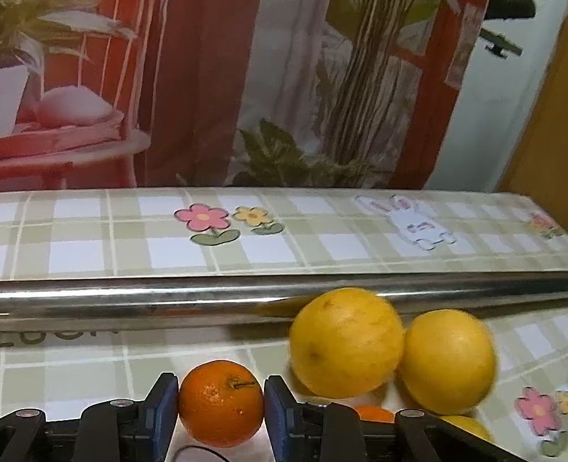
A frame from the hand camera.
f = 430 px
- point (398, 10) z-depth: 51.3 cm
- depth of point (559, 424): 22.4 cm
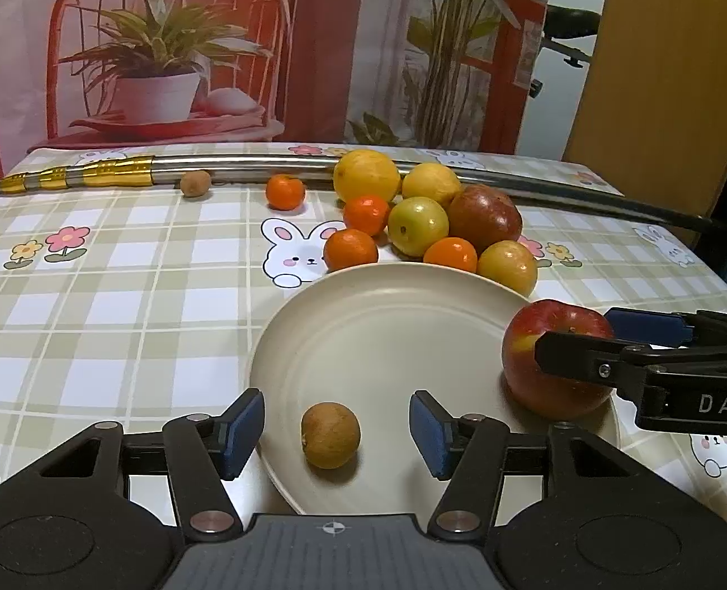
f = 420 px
- point (22, 262) z-depth: 24.5 cm
- depth of point (112, 17): 43.8 cm
